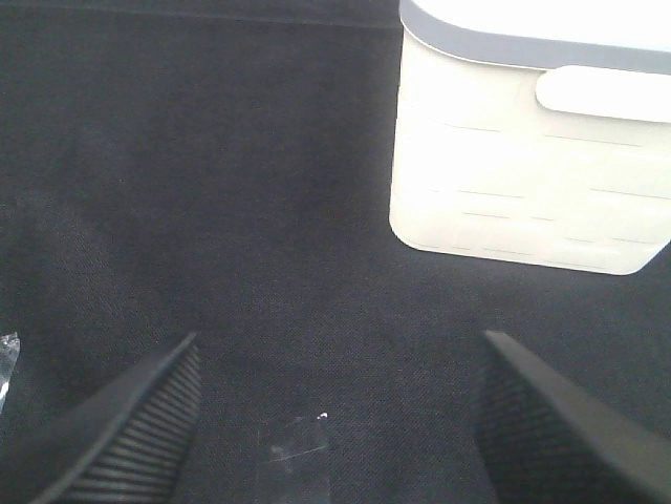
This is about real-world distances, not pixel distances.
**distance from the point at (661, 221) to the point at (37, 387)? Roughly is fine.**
44 centimetres.

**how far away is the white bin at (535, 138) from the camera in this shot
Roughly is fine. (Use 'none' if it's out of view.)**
32 centimetres.

